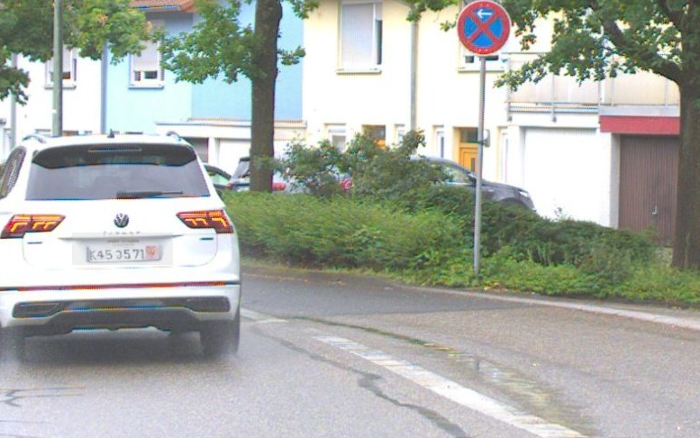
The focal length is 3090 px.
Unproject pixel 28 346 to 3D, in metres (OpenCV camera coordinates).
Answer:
(-2.23, 0.88, 21.48)

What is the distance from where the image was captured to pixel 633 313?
27650 mm

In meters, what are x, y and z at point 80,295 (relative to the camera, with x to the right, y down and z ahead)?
(-1.85, 0.52, 21.28)

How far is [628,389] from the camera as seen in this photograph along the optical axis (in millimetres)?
19218

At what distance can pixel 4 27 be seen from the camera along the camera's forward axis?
177 ft

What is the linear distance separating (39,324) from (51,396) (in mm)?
1693

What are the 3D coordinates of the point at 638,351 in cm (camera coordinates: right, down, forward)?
(214, 97, 2291)

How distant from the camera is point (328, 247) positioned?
1409 inches

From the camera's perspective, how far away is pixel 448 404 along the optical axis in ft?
60.8

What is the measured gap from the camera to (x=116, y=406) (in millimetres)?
18795

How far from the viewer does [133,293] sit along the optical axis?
21.2m

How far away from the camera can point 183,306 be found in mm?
21217

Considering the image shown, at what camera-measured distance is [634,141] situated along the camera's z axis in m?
56.5
